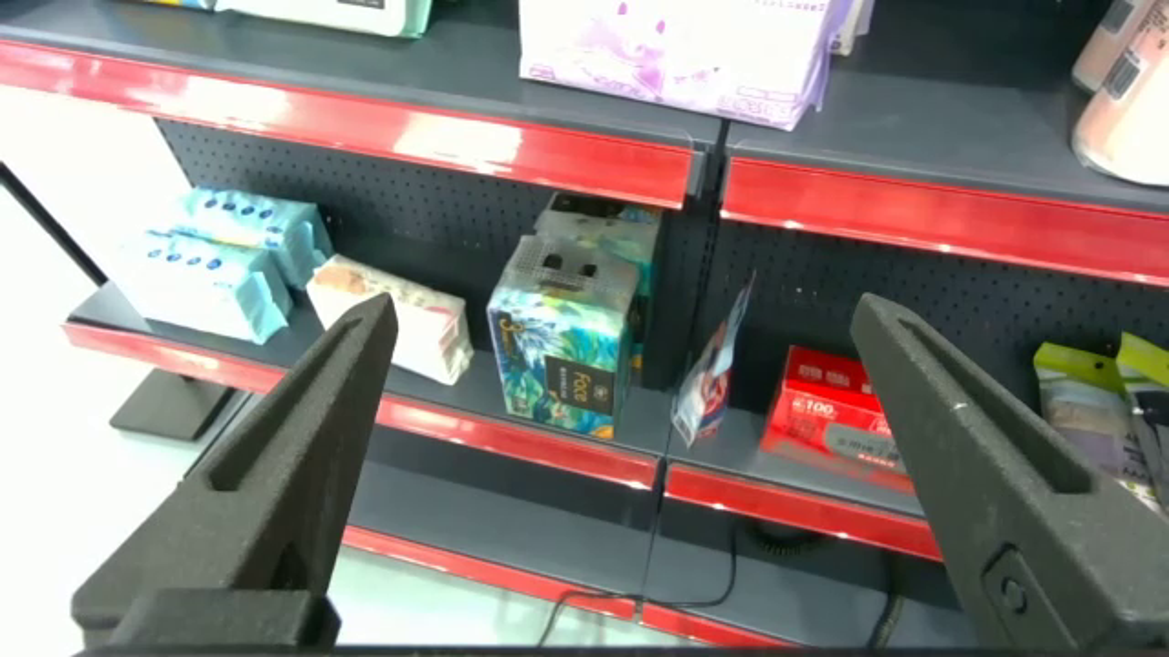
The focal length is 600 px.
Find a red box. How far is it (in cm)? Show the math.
Position in the image: (826, 418)
Edge pixels: (835, 456), (853, 361)
Apparent span = sqrt((853 - 835)**2 + (456 - 361)**2) = 97 px
Physical span ~ 10.3 cm
Distance = focal length * physical span / apparent span = 600 * 10.3 / 97 = 63.7 cm
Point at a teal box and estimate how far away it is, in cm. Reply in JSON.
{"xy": [561, 298], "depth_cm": 56.8}
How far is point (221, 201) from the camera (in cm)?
84.4
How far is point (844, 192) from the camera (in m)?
0.370
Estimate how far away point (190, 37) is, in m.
0.481
